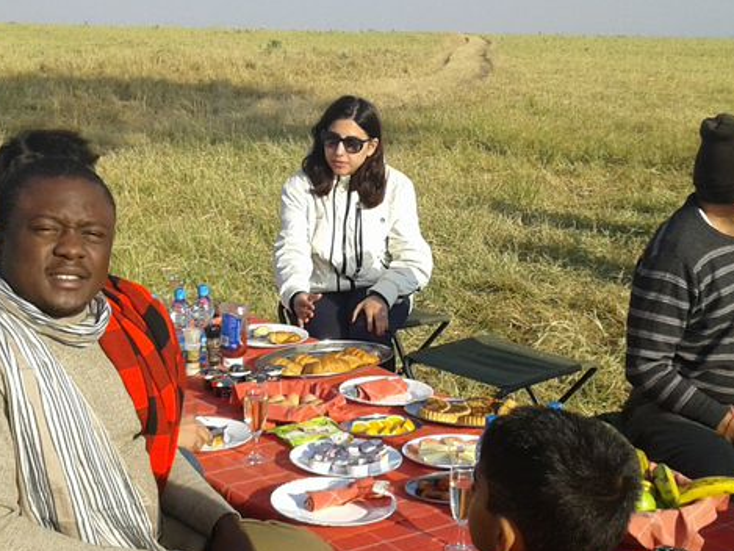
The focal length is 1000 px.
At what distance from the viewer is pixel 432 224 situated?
9.20 metres

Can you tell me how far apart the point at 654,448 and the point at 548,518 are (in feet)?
5.82

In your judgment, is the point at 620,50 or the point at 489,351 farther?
the point at 620,50

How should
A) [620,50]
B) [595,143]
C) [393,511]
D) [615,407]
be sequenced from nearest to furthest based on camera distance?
[393,511] < [615,407] < [595,143] < [620,50]

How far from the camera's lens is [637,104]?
21.3 m

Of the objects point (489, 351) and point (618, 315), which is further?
point (618, 315)

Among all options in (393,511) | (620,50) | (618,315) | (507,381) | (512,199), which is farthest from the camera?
(620,50)

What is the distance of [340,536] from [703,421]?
1538 mm

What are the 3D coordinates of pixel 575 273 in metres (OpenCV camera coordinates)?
(1.62, -0.02, 7.72)

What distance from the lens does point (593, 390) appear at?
18.5ft

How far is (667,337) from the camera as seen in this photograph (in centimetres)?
345

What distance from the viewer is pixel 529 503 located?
179cm

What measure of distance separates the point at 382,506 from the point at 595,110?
56.8 ft

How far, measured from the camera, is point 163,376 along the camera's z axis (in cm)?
260

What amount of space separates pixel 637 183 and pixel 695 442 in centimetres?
861

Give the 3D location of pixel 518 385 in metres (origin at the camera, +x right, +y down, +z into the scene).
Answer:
(0.62, 0.45, 4.08)

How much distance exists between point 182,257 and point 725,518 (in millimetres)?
6009

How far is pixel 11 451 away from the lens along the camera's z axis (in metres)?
2.18

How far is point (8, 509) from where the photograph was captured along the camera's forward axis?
7.01ft

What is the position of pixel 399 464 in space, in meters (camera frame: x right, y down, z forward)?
(0.10, 0.55, 2.93)

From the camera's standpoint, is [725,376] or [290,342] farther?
[290,342]

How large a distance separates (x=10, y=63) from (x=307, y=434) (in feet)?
84.7

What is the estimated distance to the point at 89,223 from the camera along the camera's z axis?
7.73 ft
